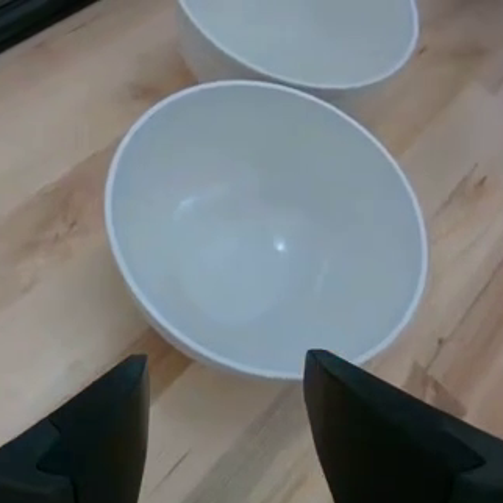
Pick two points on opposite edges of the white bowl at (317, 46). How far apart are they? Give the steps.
Physical span ≈ 13.3 cm
Opposite edges: (181, 51), (413, 51)
Span in pixels = 413 - 181 = 232 px
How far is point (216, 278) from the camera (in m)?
0.282
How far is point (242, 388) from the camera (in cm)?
27.0
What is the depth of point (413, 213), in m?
0.238
